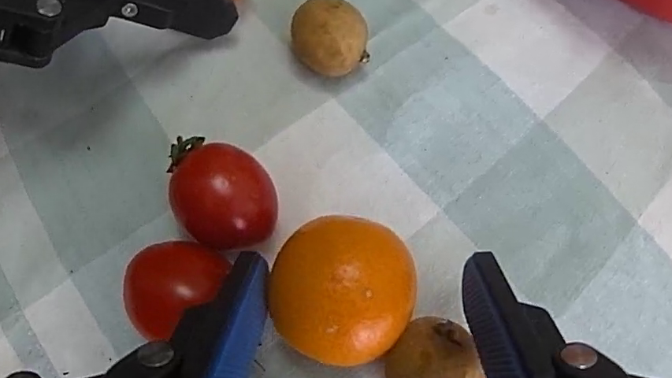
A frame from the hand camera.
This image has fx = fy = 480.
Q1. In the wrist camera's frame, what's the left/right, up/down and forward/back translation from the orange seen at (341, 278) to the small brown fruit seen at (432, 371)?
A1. Right 2.2 cm, down 2.5 cm, back 0.0 cm.

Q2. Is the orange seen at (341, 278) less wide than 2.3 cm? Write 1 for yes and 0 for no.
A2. 0

